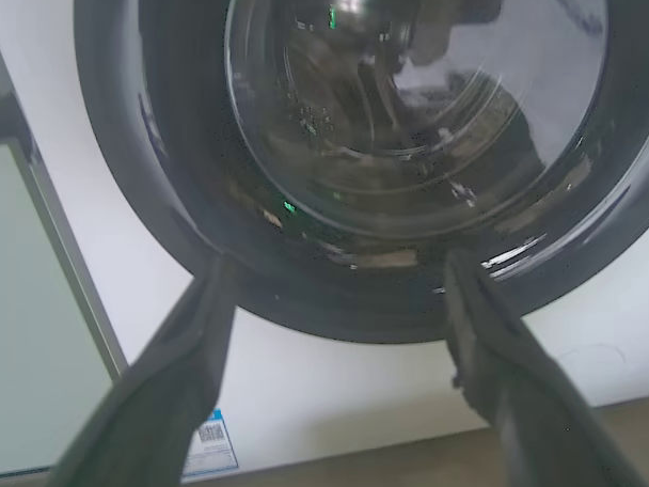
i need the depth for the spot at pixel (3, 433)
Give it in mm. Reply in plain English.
Along the camera's viewing axis, the spot at pixel (3, 433) is 580 mm out.
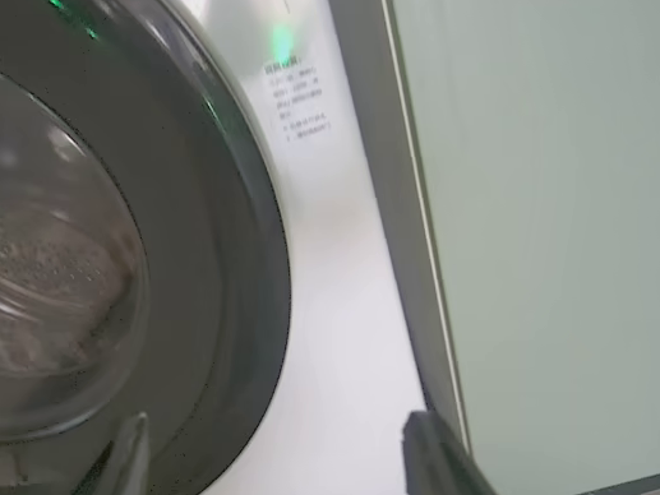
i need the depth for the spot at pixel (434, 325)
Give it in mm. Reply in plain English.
Along the camera's viewing axis, the spot at pixel (434, 325) is 481 mm out.
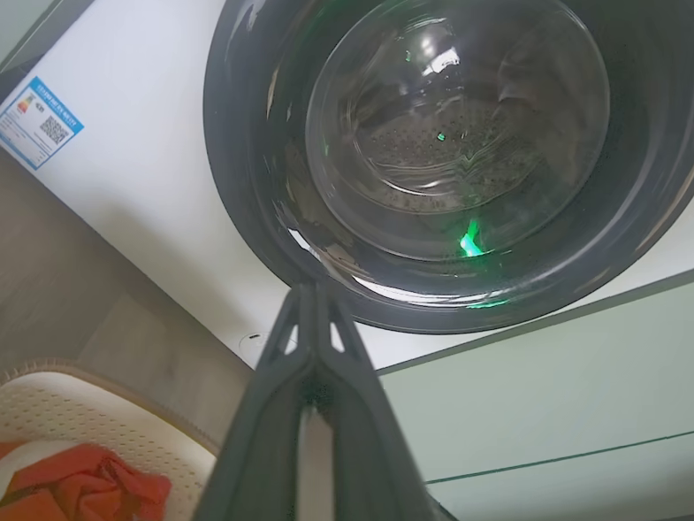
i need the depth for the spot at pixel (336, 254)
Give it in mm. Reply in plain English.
Along the camera's viewing axis, the spot at pixel (336, 254) is 528 mm out.
